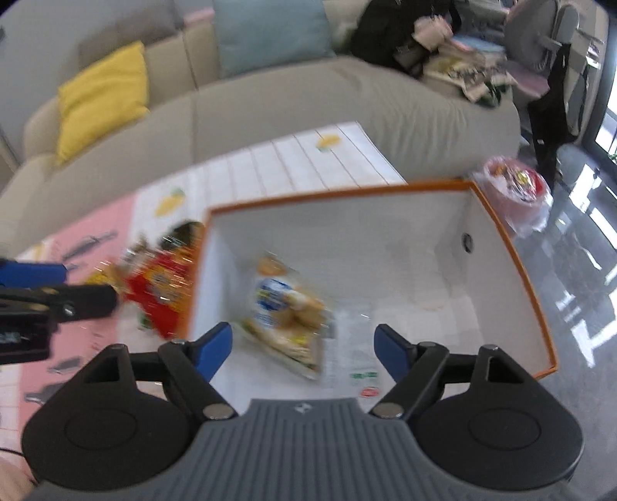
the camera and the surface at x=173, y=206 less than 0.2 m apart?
No.
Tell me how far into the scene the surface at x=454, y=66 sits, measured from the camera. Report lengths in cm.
67.9 cm.
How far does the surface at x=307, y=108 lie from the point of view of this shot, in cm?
64.2 cm.
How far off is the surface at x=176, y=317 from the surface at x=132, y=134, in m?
0.754 m.
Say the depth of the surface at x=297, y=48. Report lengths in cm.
86.5 cm.
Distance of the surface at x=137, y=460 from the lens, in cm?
3.7 cm.
